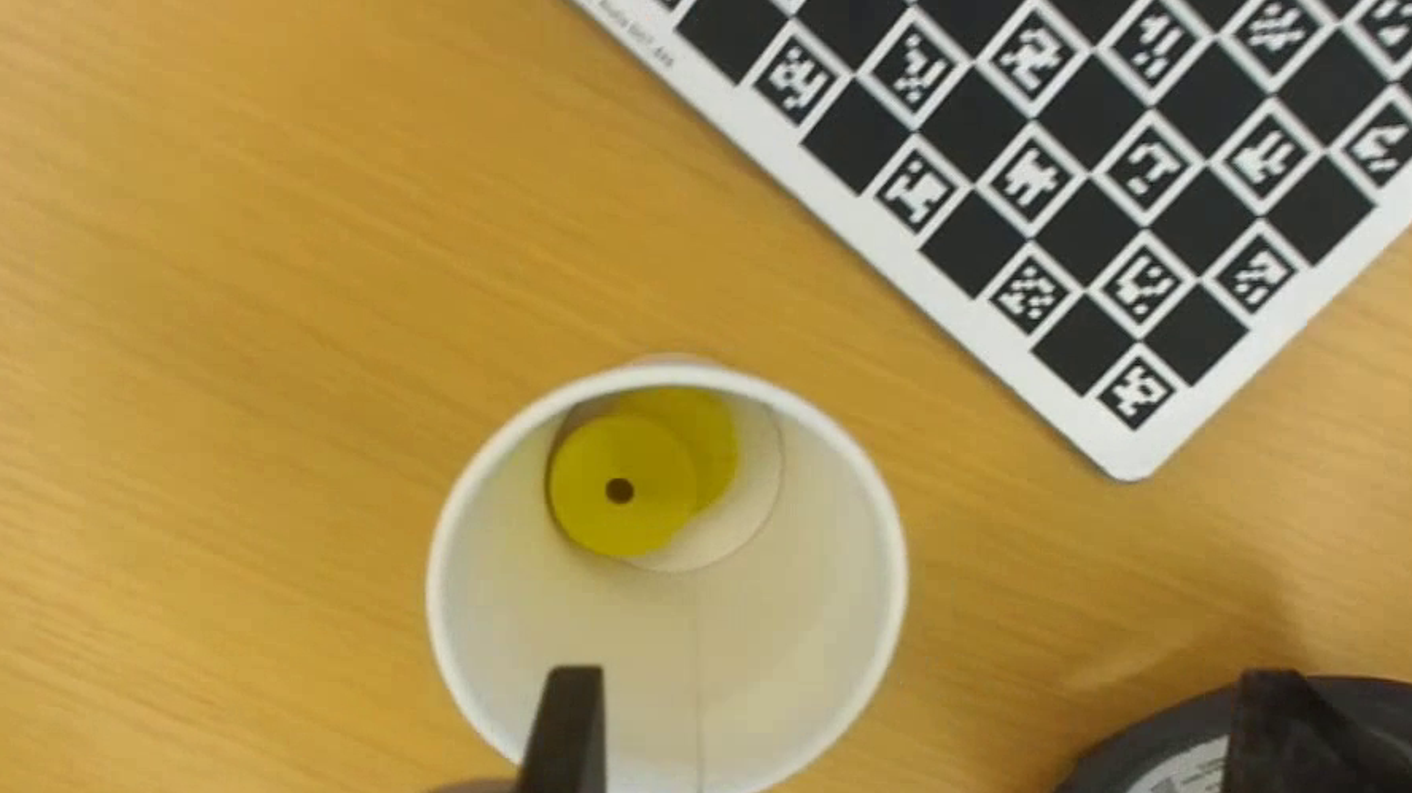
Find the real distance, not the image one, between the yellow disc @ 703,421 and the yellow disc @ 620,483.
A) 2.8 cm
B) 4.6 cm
A
